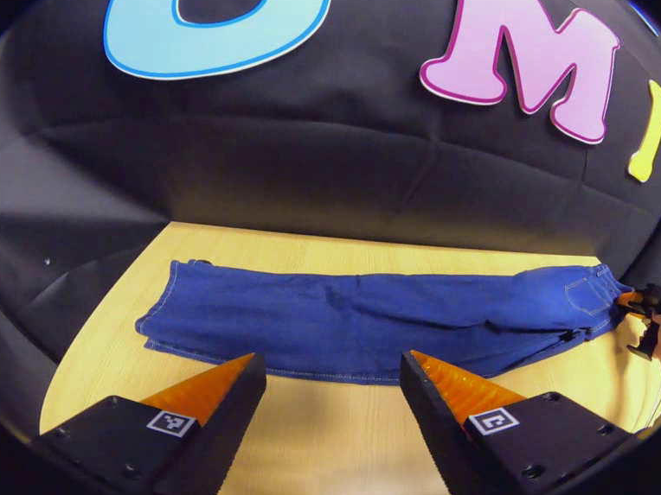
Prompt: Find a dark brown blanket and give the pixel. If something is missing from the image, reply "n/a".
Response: n/a

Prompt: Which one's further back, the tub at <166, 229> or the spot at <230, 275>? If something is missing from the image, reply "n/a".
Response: n/a

